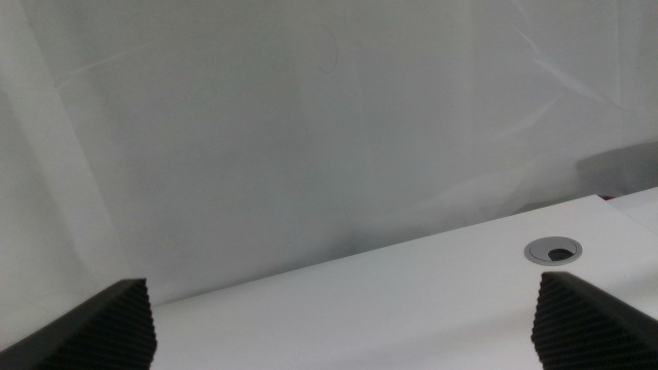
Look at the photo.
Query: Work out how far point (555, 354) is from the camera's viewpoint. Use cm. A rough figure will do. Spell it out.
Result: Eleven centimetres.
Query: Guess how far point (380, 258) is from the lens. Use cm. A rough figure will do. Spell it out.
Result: Fifty-nine centimetres.
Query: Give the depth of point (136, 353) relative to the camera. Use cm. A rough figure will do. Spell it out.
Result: Eleven centimetres.
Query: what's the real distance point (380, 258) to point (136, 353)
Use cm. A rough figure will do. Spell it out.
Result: Forty-nine centimetres.
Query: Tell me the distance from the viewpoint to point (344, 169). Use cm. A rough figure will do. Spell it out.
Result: Sixty centimetres.
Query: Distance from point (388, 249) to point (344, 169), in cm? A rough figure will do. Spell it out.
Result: Twelve centimetres.
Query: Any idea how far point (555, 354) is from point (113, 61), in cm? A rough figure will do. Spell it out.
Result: Fifty-four centimetres.
